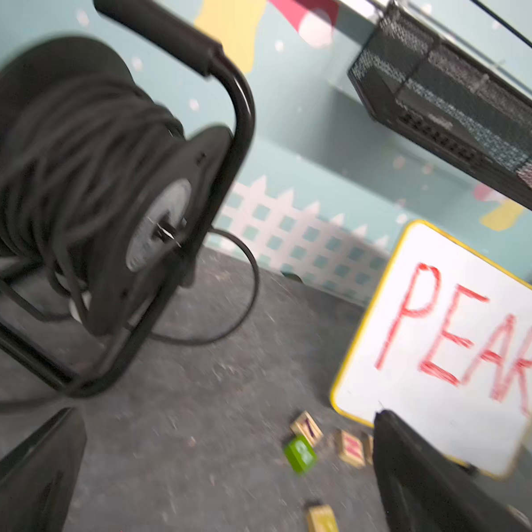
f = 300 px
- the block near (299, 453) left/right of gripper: right
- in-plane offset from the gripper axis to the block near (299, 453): right by 9 cm and down by 27 cm
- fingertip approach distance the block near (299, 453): 16 cm
